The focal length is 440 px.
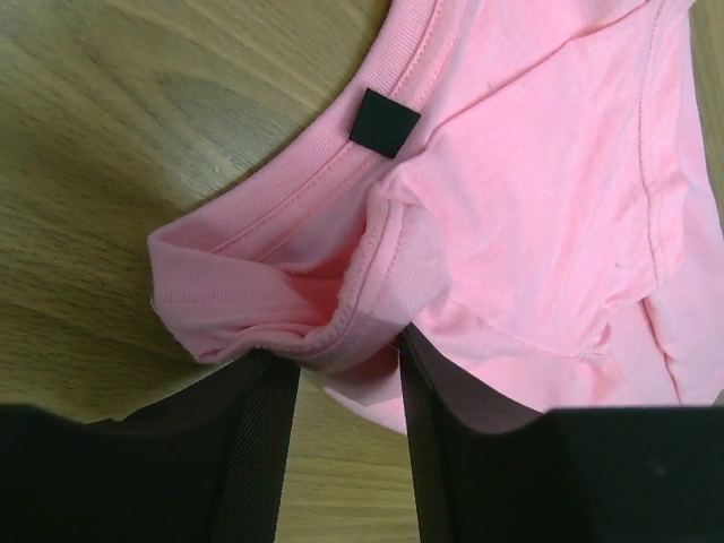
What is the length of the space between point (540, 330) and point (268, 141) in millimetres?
168

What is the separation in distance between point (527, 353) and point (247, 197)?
170 millimetres

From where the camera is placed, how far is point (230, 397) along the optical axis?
84 mm

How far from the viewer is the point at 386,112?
0.14 meters

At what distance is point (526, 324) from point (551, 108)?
10.0cm

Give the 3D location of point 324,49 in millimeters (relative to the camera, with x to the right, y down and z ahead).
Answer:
(-12, -65, 125)

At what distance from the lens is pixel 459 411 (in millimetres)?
76

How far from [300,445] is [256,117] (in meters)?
0.12

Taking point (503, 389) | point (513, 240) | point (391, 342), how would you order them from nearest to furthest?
point (391, 342) → point (513, 240) → point (503, 389)

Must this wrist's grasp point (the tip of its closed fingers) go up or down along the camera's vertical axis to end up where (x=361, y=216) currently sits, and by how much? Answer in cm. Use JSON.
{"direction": "up", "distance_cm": 3.6}

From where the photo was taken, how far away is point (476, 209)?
17.1cm

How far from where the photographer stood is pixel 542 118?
0.18 meters

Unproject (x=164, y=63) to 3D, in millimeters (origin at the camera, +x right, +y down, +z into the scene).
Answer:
(-48, -51, 105)

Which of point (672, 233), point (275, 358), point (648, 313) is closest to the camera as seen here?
point (275, 358)

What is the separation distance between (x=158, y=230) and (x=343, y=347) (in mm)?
60

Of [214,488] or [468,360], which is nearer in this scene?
[214,488]

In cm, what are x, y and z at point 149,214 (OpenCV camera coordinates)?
(-5.6, -1.6, 11.4)

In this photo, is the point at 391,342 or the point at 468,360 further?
the point at 468,360

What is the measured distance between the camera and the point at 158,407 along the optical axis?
7.9 cm

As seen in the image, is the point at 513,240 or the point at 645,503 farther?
the point at 513,240

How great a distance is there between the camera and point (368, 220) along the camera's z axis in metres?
0.15

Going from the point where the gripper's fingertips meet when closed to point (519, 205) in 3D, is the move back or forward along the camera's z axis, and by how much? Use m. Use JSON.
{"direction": "forward", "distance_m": 0.035}

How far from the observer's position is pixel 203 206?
121 millimetres

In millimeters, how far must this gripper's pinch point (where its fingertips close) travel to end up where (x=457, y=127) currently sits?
79

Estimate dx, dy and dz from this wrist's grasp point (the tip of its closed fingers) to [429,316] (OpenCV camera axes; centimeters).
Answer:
(3.1, -0.1, 2.6)

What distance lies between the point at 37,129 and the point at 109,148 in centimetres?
1.4

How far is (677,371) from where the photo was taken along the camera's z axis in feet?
1.18
